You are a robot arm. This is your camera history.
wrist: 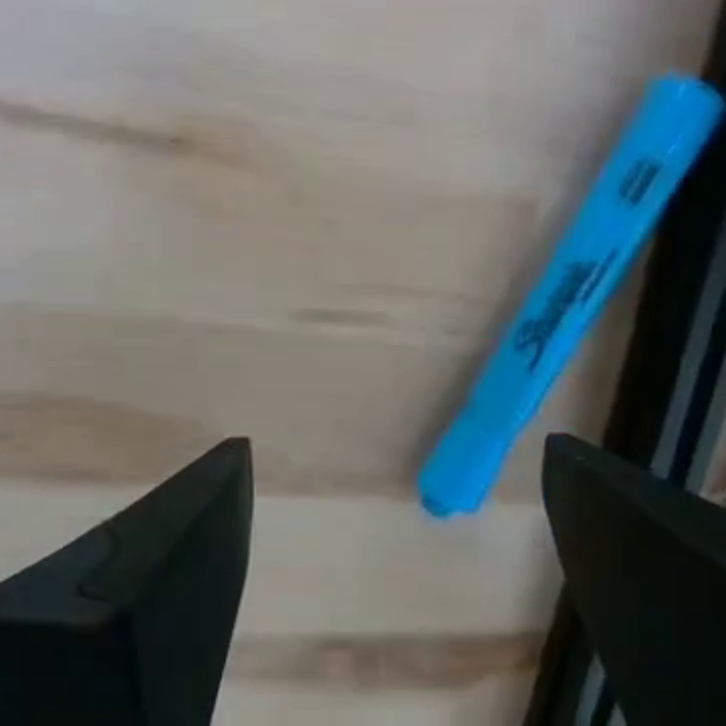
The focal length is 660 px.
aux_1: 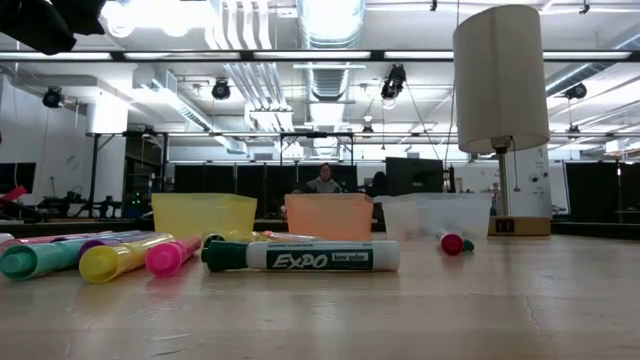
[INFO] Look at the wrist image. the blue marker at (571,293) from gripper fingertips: 7.2 cm
